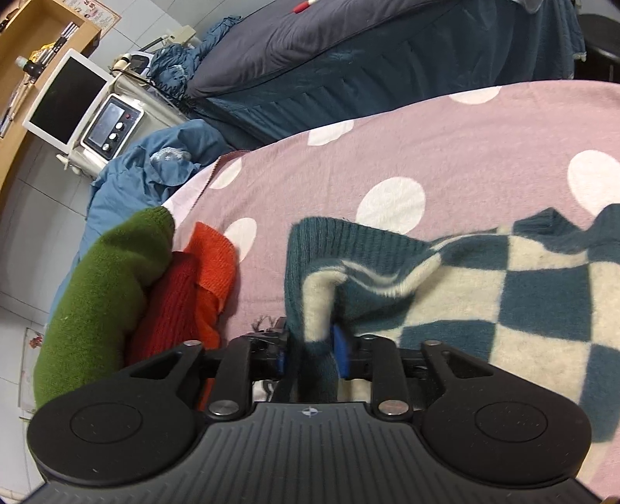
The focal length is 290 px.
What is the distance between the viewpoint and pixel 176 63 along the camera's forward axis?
120.9 cm

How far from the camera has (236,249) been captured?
383 mm

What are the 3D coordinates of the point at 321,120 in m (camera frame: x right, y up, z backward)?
(0.033, 0.517, -1.051)

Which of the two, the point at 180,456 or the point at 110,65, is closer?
the point at 180,456

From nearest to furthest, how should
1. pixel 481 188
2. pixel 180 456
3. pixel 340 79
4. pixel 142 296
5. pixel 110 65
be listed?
pixel 180 456 → pixel 481 188 → pixel 142 296 → pixel 340 79 → pixel 110 65

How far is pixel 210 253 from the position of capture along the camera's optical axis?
350 millimetres

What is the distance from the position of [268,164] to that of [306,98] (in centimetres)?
67.6

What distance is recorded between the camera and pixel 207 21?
148.4 cm

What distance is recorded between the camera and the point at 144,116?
827 mm

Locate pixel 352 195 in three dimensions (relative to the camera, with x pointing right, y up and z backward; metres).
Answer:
(0.042, 0.061, -0.308)

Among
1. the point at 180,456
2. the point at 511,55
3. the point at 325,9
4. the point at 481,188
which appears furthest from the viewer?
the point at 325,9

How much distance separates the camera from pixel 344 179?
0.324 meters

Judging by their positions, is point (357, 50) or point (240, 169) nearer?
point (240, 169)

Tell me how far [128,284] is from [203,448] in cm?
26.7

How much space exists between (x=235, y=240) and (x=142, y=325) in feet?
0.581

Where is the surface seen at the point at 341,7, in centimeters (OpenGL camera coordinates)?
(7.4, 62.6, -53.7)

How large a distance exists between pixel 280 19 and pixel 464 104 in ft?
3.273

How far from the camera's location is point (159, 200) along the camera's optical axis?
22.73 inches

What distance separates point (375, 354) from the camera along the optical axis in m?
0.084

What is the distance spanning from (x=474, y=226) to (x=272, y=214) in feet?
0.804

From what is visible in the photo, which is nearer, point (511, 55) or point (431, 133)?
point (431, 133)

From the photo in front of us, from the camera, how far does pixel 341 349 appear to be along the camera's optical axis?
0.099 meters

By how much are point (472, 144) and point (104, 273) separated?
38.7cm
